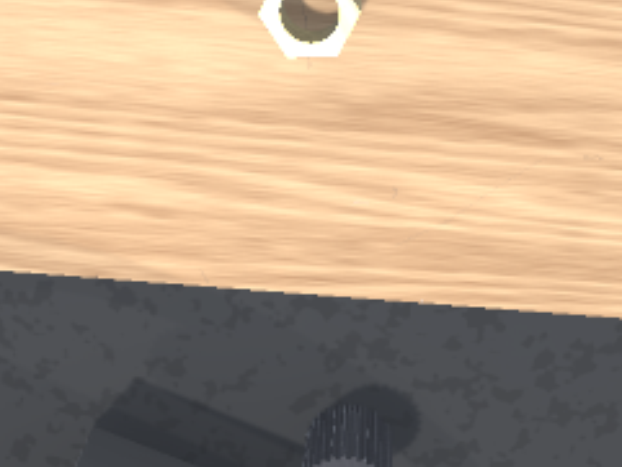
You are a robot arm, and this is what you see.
In camera coordinates, the gear at (347, 465) has a depth of 0.235 m.
The camera sees the nut at (295, 34) at a depth of 0.210 m.
distance from the spot at pixel (563, 138) to the gear at (347, 465) is roughly 0.083 m
The spot at pixel (1, 29) has a depth from the camera of 0.221 m.
The estimated distance from the spot at pixel (197, 1) to the nut at (295, 34) is 0.020 m.
The distance from the camera to the spot at pixel (563, 138) comes out to 0.221 m.
Relative to the camera, the spot at pixel (349, 269) sits at a depth of 0.237 m.
The image puts the spot at pixel (197, 1) at a depth of 0.215 m.
